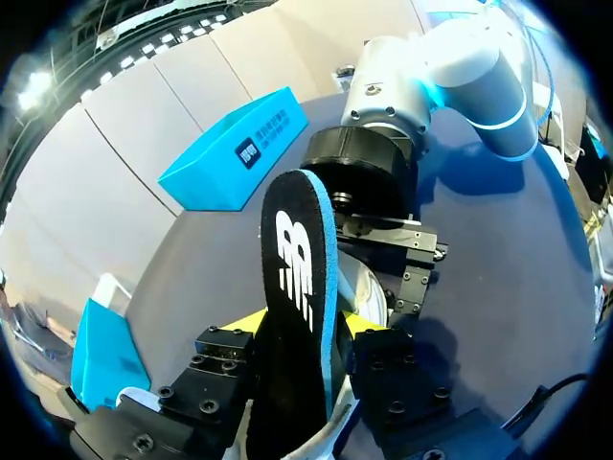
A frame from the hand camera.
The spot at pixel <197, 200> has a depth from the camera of 45.4 cm.
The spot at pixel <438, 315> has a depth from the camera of 14.9 cm.
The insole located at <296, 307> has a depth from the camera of 9.3 cm.
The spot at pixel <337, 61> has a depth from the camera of 160.6 cm.
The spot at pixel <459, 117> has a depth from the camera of 30.0 cm.
